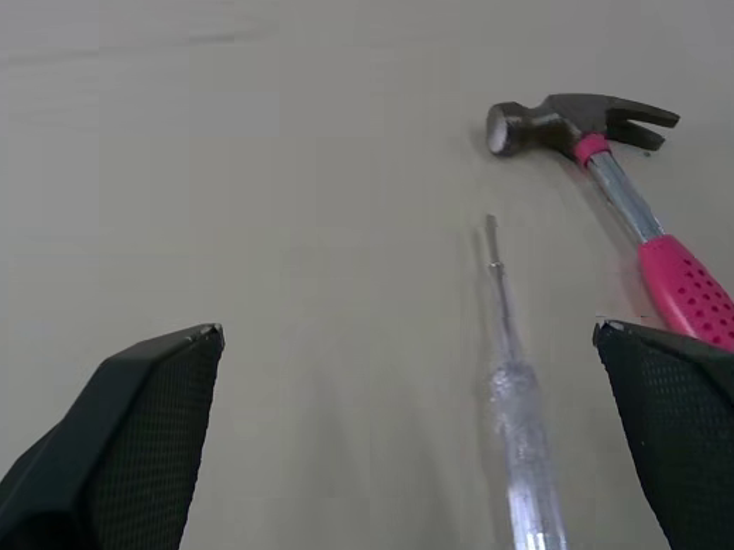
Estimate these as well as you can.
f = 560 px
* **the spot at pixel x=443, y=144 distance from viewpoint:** 23.2 cm
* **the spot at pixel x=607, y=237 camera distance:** 20.8 cm
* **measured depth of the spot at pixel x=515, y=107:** 21.6 cm
